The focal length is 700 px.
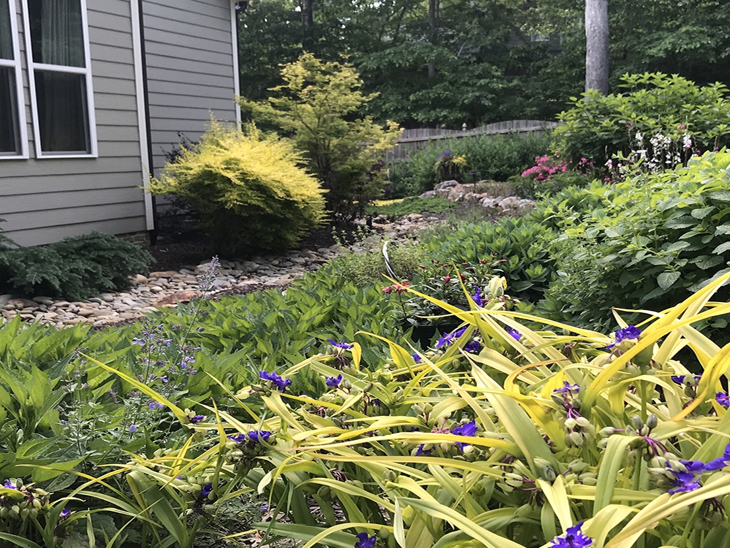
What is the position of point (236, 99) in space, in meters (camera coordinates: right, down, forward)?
(-1.78, -2.40, 9.75)

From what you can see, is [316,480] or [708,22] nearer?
[316,480]

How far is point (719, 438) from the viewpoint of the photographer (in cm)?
98

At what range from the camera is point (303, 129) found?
8992 millimetres

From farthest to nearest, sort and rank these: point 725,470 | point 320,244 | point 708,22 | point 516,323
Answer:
point 708,22
point 320,244
point 516,323
point 725,470

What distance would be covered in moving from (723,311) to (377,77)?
23.6 m

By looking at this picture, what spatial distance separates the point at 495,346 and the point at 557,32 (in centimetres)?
2365

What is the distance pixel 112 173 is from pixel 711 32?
56.0 ft

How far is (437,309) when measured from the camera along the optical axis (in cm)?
330

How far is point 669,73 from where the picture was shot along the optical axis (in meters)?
20.4

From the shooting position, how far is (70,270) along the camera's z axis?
19.8 ft

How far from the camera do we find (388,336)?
8.64 feet

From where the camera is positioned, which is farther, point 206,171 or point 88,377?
point 206,171

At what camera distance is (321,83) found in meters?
9.05

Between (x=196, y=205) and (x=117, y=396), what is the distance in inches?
238

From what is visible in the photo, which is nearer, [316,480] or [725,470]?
[725,470]

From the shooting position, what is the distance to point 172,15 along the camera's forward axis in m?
8.79

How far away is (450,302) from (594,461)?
2326 mm

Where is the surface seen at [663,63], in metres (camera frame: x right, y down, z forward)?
(8.66, -6.08, 20.36)

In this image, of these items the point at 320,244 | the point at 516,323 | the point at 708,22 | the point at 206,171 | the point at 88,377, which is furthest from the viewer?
the point at 708,22

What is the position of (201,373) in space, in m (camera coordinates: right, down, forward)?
(-0.46, 0.28, 1.98)

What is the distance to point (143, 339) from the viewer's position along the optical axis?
2.24m

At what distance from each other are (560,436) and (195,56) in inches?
359
